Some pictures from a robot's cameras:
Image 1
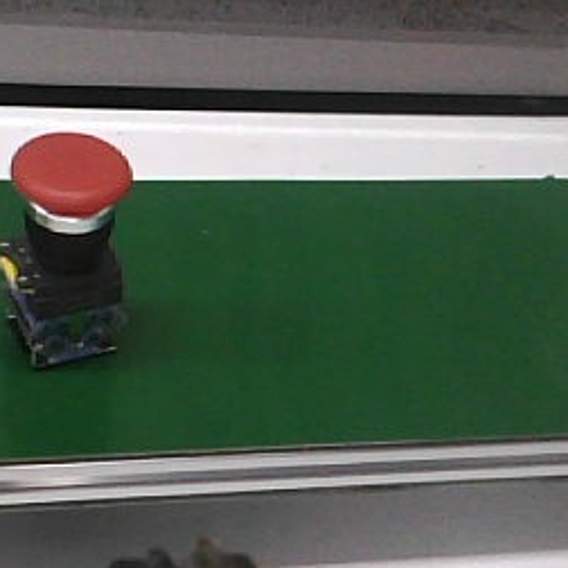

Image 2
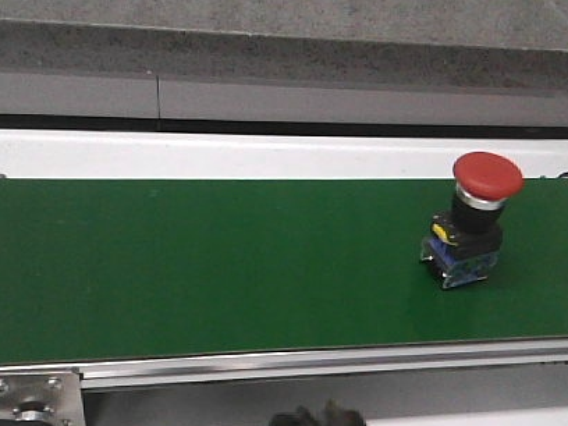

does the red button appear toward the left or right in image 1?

Left

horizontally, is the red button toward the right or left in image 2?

Right

